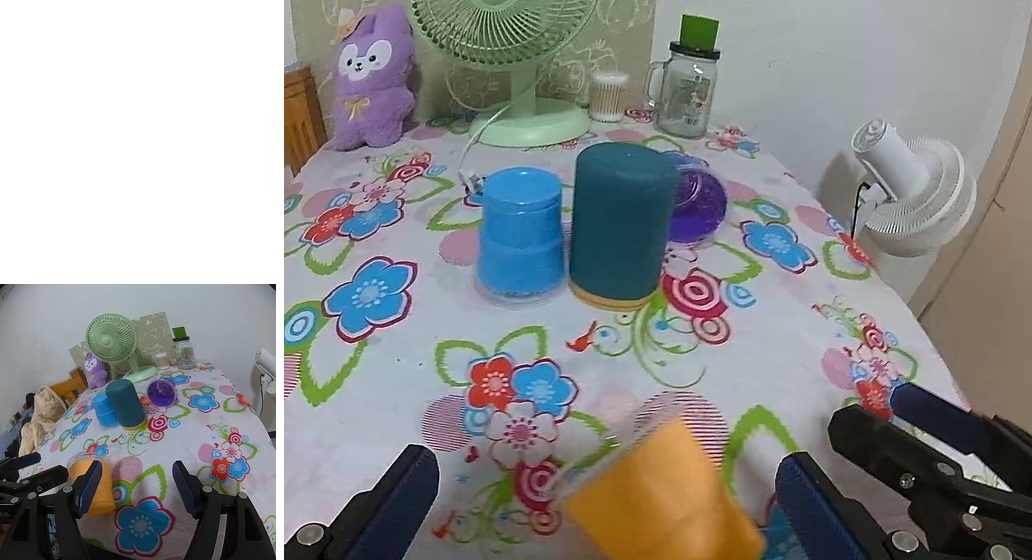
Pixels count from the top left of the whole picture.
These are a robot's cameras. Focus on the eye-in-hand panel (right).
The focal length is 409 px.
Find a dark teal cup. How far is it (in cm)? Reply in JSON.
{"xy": [620, 228], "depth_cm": 24.6}
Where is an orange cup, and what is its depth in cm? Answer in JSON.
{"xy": [666, 520], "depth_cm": 14.1}
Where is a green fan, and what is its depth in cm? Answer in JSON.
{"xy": [505, 36], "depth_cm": 35.3}
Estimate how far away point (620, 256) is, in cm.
26.2
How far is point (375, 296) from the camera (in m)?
0.293
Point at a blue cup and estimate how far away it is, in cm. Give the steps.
Location: (519, 246)
Endpoints: (479, 232), (562, 232)
Size in the image = 562 - 479 = 83 px
Actual size ~ 5.8 cm
Distance from the camera = focal length * actual size / size in the image = 409 * 5.8 / 83 = 28.6 cm
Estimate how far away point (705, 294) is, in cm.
31.7
